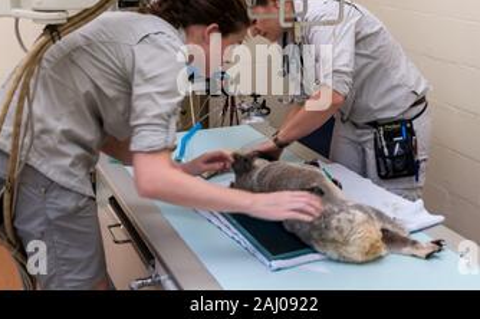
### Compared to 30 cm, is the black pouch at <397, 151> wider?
Nope

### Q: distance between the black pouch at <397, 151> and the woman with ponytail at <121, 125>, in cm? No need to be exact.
111

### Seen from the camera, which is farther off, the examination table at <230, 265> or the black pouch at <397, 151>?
black pouch

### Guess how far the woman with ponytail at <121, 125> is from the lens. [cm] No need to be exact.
264

